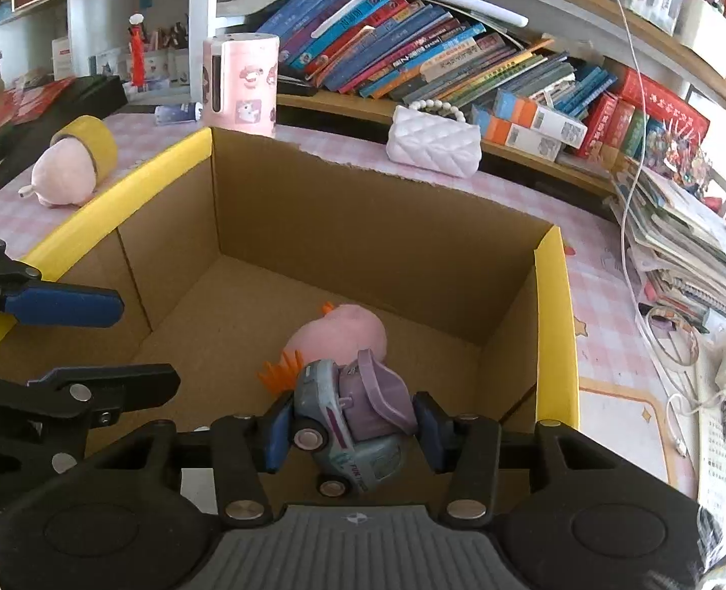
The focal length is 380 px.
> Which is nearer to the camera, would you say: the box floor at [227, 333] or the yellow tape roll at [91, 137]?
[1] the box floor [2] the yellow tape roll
[1] the box floor
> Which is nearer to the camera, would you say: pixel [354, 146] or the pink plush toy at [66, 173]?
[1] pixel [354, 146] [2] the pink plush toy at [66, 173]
[2] the pink plush toy at [66, 173]
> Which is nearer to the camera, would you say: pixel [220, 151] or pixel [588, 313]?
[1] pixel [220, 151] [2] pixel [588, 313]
[1] pixel [220, 151]
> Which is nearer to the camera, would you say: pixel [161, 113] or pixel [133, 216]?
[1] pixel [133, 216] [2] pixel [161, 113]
[1] pixel [133, 216]
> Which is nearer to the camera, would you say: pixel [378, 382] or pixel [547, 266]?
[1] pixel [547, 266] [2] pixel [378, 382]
[2] pixel [378, 382]
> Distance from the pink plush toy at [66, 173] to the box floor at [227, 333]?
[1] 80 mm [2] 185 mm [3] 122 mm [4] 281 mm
[4] 281 mm
